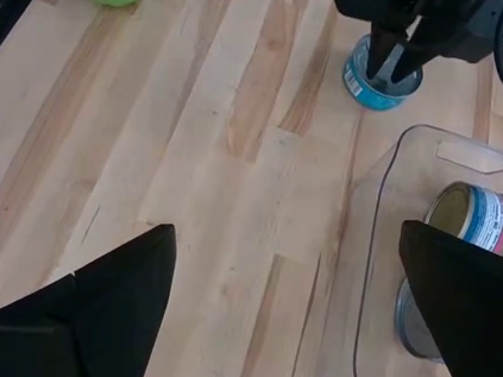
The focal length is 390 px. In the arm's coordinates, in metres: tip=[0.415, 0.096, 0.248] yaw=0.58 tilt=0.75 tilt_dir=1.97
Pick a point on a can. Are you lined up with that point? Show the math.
Can: at (379, 93)
Where the gripper would land if lowered straight down: (224, 304)
Error right in the picture ≈ 0.159 m
Error up in the picture ≈ 0.220 m
Picture right, in the arm's axes = (cos(yaw), sin(yaw)) = (cos(0.58), sin(0.58)) = (0.836, 0.548)
Picture up, in the arm's axes = (-sin(yaw), cos(yaw)) = (-0.548, 0.836)
Move = error right × picture right + error up × picture up = 0.159 × (0.836, 0.548) + 0.220 × (-0.548, 0.836) = (0.012, 0.271) m
Target = tip + move = (0.415, 0.096) + (0.012, 0.271) = (0.427, 0.367) m
Distance to move = √(0.012² + 0.271²) = 0.271 m
Lined up (within 0.02 m)? 0.271 ≥ 0.02, so no
